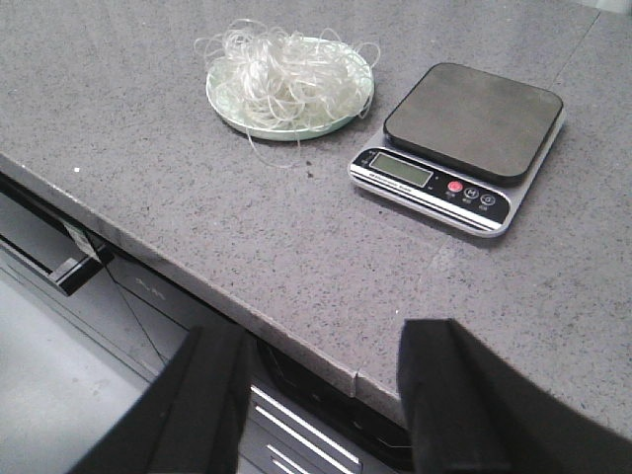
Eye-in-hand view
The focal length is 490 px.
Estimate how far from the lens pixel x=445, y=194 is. about 41.9 cm
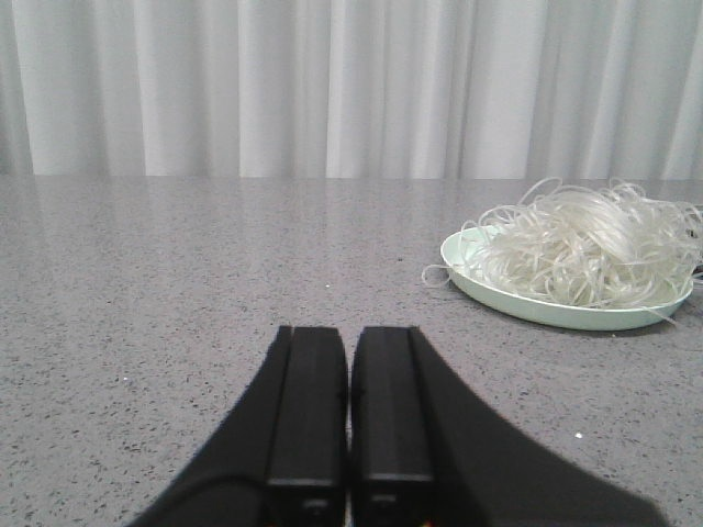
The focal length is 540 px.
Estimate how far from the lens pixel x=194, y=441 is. about 24.9 cm
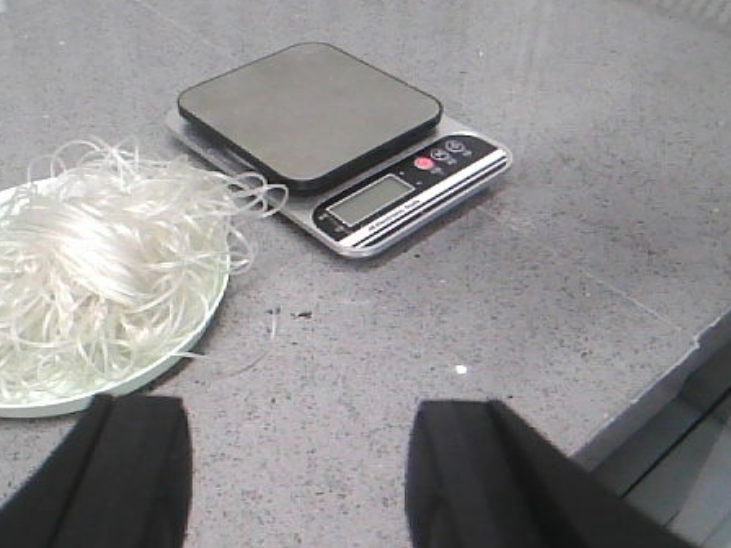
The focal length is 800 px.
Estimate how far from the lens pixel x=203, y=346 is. about 41.4 cm
